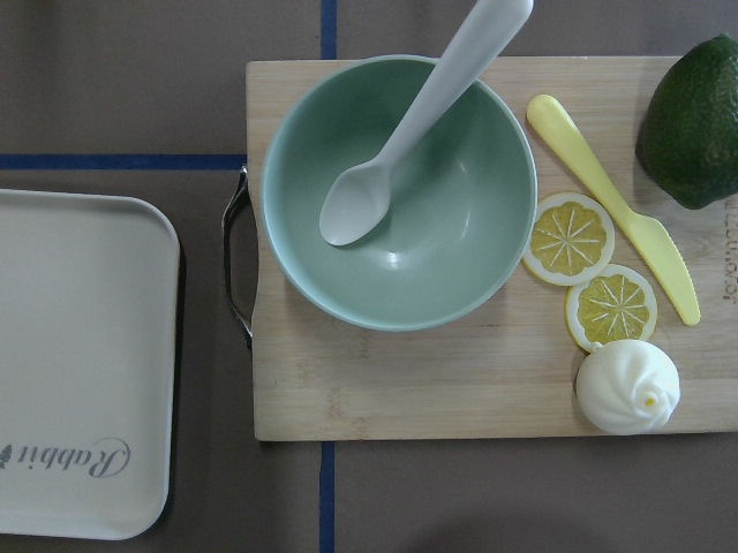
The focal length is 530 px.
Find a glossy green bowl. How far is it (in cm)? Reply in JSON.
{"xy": [461, 232], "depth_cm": 30.1}
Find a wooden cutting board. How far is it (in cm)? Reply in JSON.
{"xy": [461, 391], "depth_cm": 33.8}
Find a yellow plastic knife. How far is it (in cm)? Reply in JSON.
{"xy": [617, 219], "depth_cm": 33.2}
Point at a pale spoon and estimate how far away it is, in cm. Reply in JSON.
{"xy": [428, 103], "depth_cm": 25.9}
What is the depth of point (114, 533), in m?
0.349
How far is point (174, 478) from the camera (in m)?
0.354
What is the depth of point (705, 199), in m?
0.303
